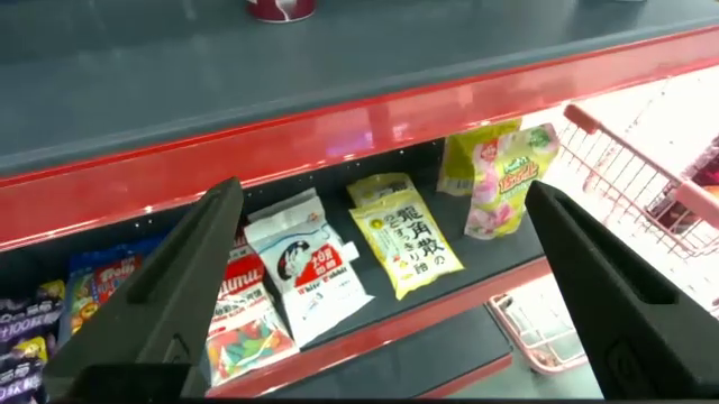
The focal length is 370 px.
| the cream bag at pixel (x=407, y=242) width, estimated (metres) | 0.129 |
| depth of the pink-green bag at pixel (x=501, y=184) (metres) | 0.599 |
| the cream bag at pixel (x=407, y=242) distance from lens (metres) | 0.636 |
| distance the cream bag at pixel (x=407, y=242) to the white bag at pixel (x=309, y=275) (metres) | 0.178 |
